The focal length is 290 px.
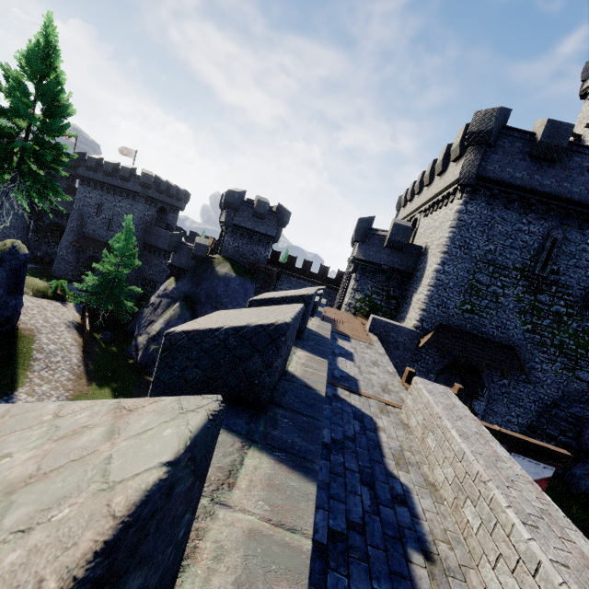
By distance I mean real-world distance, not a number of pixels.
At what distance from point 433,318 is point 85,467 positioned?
63.0 ft

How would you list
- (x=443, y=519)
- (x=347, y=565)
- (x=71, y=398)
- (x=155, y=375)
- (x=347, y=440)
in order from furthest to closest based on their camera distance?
(x=71, y=398) → (x=347, y=440) → (x=443, y=519) → (x=347, y=565) → (x=155, y=375)

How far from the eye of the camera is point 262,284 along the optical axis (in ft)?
113

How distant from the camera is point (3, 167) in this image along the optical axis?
1656 centimetres

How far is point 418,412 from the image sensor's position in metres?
7.27

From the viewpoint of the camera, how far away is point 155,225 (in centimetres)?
4662

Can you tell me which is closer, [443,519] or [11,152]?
[443,519]

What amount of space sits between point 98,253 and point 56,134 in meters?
27.2

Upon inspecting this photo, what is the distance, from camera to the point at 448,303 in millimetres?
17562

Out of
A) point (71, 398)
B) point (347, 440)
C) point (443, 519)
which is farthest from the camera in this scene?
point (71, 398)

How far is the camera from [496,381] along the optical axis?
1761 cm

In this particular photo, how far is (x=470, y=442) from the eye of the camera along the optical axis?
528cm

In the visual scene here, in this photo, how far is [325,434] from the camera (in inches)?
237

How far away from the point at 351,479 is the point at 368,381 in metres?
5.05

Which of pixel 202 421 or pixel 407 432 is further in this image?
pixel 407 432

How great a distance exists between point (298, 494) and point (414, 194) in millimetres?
32140

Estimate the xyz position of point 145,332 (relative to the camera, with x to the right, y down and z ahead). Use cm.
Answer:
(-1369, 352, 2712)

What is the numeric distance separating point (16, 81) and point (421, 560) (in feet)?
79.3

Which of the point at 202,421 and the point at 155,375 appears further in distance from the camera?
the point at 155,375

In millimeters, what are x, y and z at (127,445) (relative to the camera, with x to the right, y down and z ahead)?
(-505, 457, 890)

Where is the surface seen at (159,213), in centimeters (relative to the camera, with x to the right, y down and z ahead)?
(-2120, -1281, 4631)

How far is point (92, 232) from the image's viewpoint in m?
41.3

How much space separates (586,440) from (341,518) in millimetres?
19310
